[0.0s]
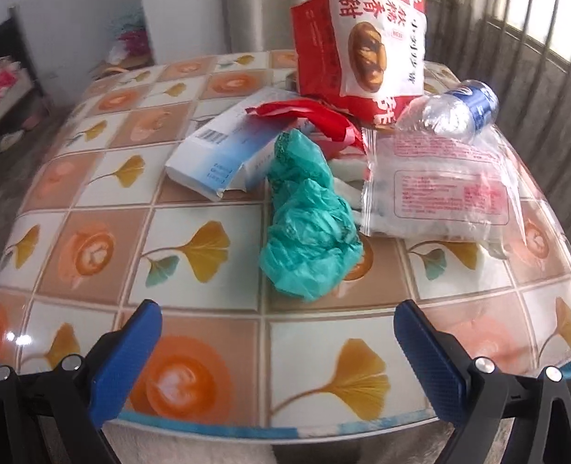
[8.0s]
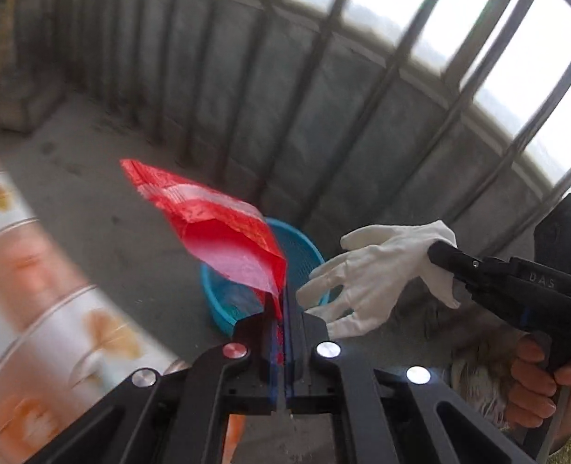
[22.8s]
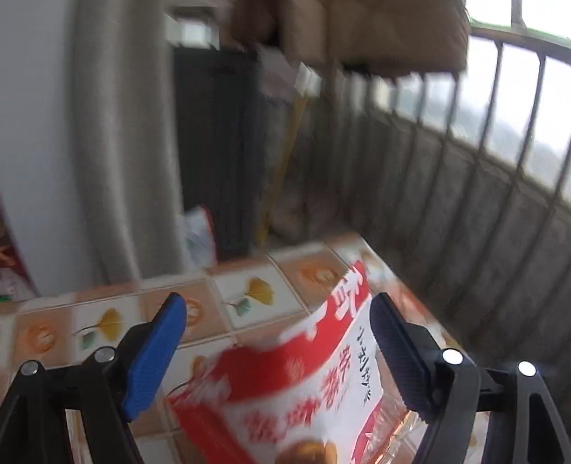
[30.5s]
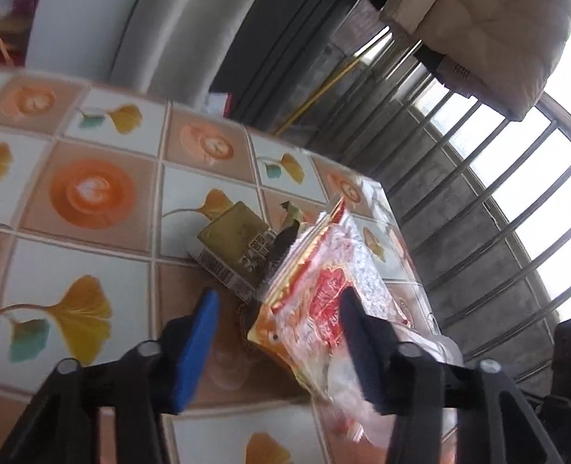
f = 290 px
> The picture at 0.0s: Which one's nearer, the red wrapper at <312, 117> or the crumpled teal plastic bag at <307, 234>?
Of the red wrapper at <312, 117> and the crumpled teal plastic bag at <307, 234>, the camera is closer to the crumpled teal plastic bag.
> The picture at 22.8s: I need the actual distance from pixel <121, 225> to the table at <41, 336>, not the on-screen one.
The table at <41, 336> lies at a distance from pixel <121, 225> of about 47.2 centimeters.
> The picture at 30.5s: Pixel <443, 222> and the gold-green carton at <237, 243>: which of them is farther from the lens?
Comparing the gold-green carton at <237, 243> and pixel <443, 222>, the more distant object is pixel <443, 222>.
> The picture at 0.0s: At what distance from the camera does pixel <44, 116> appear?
The distance between the lens and pixel <44, 116> is 160.8 centimeters.
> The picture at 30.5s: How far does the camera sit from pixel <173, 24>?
The camera sees pixel <173, 24> at a depth of 50.5 centimeters.
